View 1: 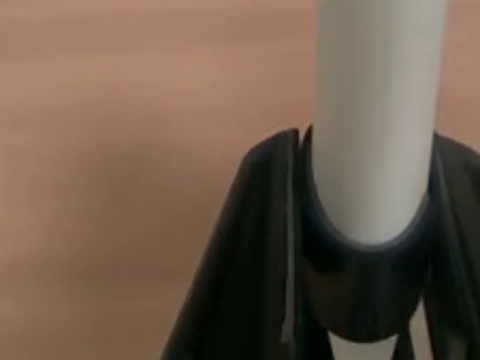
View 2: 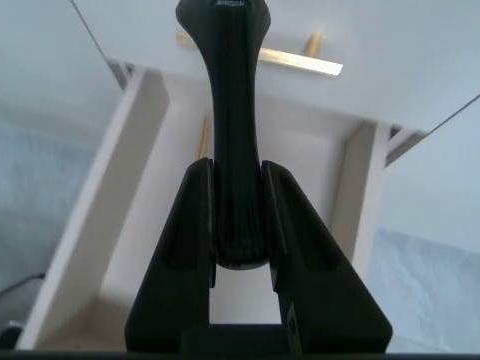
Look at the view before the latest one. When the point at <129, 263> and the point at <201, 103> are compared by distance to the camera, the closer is the point at <129, 263>.
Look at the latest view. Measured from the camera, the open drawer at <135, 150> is 49.9 centimetres away.
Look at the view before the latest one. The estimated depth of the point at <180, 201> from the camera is 45.0 centimetres.
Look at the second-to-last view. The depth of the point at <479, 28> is 55.4 centimetres.
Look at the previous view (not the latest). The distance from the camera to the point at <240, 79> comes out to 51.7 centimetres.
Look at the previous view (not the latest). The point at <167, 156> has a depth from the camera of 47.4 centimetres.
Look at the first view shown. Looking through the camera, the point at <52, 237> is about 43.7 centimetres away.
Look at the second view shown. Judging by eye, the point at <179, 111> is 58.7 centimetres from the camera.
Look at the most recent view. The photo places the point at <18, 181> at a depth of 97.9 centimetres.
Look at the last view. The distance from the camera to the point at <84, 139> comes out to 78.3 centimetres.
